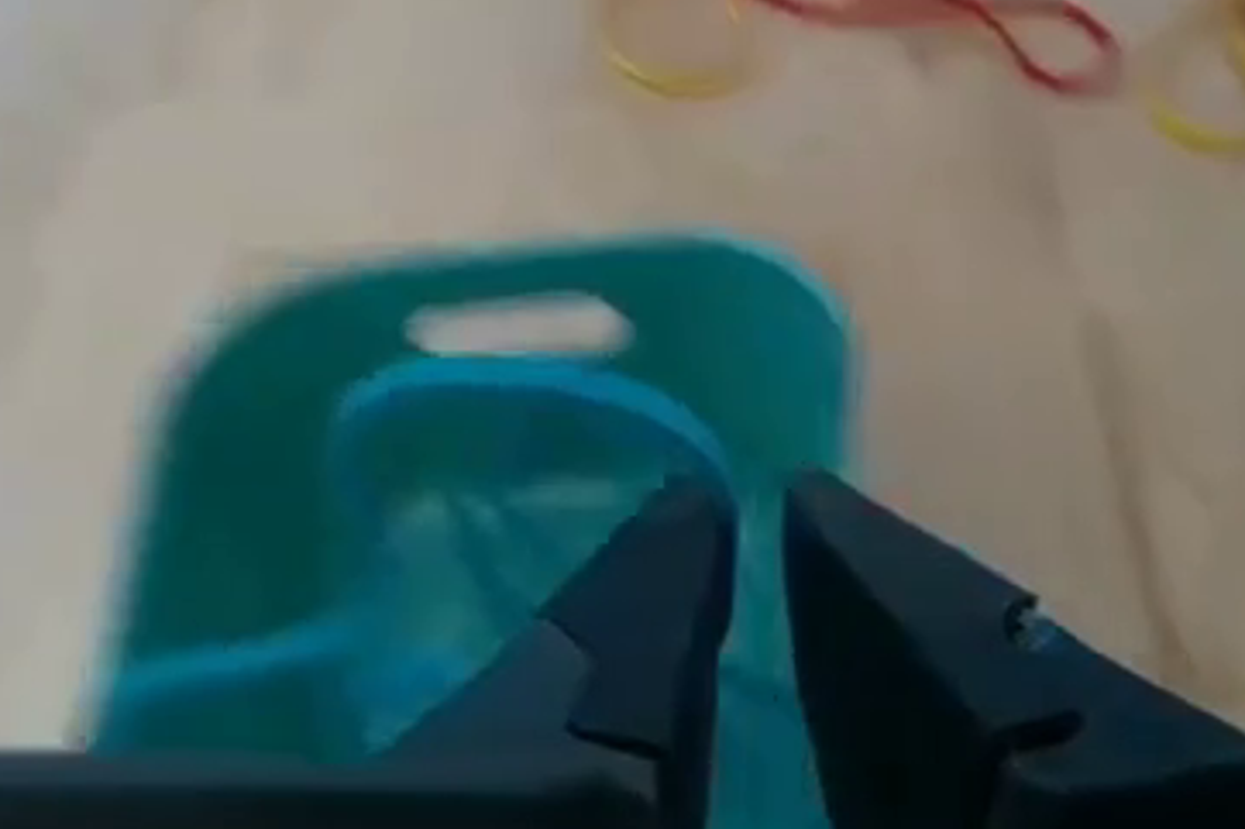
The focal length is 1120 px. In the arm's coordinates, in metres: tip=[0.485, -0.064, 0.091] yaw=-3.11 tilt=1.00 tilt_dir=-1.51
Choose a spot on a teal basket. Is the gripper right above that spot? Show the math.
Teal basket: pixel (397, 479)
Spot straight below the gripper: (735, 792)
Gap right in the picture ≈ -0.059 m
Gap up in the picture ≈ 0.054 m
Picture right, in the arm's axes = (cos(yaw), sin(yaw)) = (cos(-3.11), sin(-3.11)) = (-1.000, -0.032)
Picture up, in the arm's axes = (-sin(yaw), cos(yaw)) = (0.032, -1.000)
Move = gap right × picture right + gap up × picture up = -0.059 × (-1.000, -0.032) + 0.054 × (0.032, -1.000) = (0.061, -0.052) m
Goal = tip + move = (0.485, -0.064) + (0.061, -0.052) = (0.546, -0.116) m
Distance to move = √(0.061² + (-0.052)²) = 0.080 m
Lined up (within 0.02 m)? 0.080 ≥ 0.02, so no
